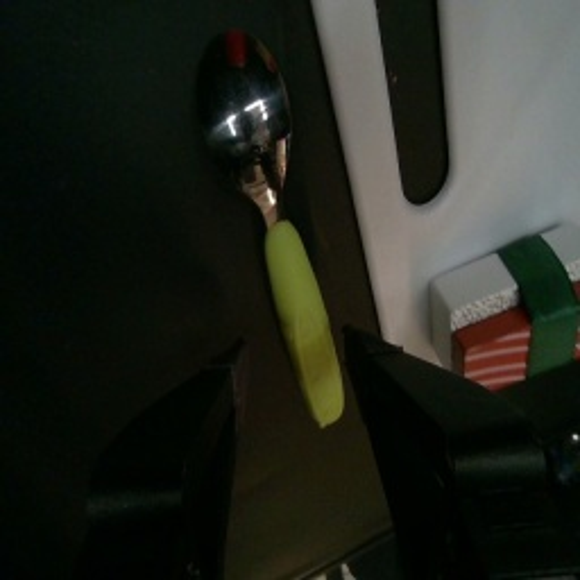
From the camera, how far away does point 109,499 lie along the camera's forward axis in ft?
0.224

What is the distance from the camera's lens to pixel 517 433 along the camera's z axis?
74 millimetres

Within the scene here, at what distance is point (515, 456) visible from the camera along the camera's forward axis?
0.072 meters

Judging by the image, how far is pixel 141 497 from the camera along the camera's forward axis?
0.069 meters

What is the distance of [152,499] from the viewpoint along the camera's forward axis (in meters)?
0.069

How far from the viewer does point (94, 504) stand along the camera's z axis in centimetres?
6.8

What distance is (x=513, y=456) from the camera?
7.2 cm

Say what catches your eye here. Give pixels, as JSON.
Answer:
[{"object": "black table", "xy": [114, 205]}, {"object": "white board", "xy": [510, 114]}]

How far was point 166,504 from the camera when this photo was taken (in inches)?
2.70
